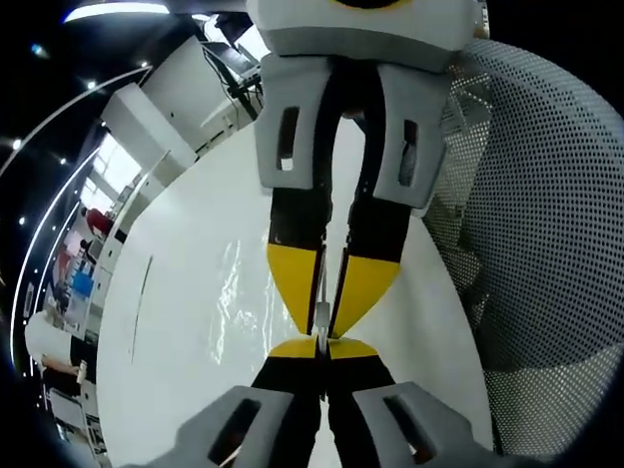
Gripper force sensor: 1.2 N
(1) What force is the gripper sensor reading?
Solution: The gripper force sensor reads 1.2 N.
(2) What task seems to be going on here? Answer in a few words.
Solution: Passing a small object between grippers
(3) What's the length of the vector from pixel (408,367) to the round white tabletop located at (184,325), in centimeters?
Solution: 30.4 centimeters
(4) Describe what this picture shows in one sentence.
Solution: Two grippers with yellow and black fingertips meet at a small, thin object above a white table, with a grey mesh container on the right and people in a bright room in the background.
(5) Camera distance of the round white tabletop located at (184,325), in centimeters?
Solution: 26.0 centimeters
